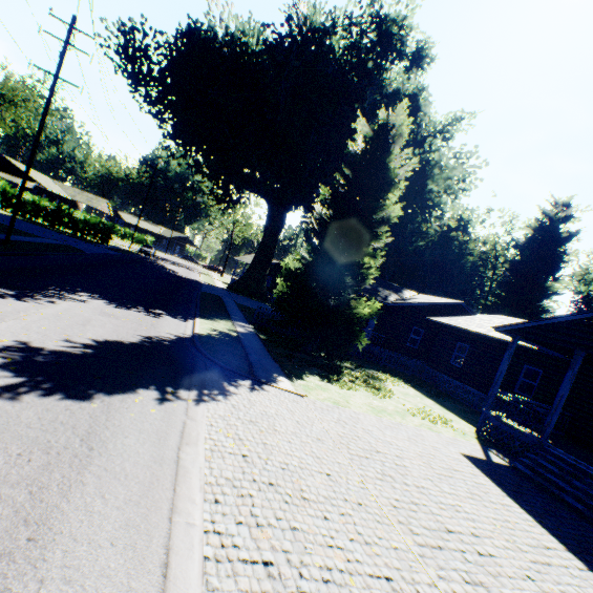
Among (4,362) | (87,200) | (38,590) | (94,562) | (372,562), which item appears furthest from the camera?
(87,200)

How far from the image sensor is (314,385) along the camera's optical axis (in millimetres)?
12291

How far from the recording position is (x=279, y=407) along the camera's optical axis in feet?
28.2

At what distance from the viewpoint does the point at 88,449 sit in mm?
4478

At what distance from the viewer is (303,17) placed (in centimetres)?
3823

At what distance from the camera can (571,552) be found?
6.80 metres

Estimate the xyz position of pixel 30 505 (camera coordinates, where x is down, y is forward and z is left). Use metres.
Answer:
(2.18, 3.33, 2.77)

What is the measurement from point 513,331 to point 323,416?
9.99m

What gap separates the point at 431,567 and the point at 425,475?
334 cm

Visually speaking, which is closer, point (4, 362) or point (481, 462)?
point (4, 362)

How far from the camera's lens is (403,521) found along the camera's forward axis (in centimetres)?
566

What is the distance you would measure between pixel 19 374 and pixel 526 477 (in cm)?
1392

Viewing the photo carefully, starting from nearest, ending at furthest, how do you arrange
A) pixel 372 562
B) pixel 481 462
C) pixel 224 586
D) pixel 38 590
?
pixel 38 590
pixel 224 586
pixel 372 562
pixel 481 462

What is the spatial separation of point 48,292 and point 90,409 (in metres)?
8.32

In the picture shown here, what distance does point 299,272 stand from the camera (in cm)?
1830

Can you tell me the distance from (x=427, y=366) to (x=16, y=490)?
999 inches

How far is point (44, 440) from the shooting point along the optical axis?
4.34 metres

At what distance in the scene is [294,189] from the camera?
38978 millimetres

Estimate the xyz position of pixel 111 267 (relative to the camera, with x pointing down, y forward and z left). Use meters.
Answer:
(-2.09, 24.07, 13.44)

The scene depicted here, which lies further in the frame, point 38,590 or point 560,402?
point 560,402

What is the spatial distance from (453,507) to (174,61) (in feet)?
144

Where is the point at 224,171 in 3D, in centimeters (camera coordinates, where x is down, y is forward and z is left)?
(-1260, 3439, 740)

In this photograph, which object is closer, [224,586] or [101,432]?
[224,586]
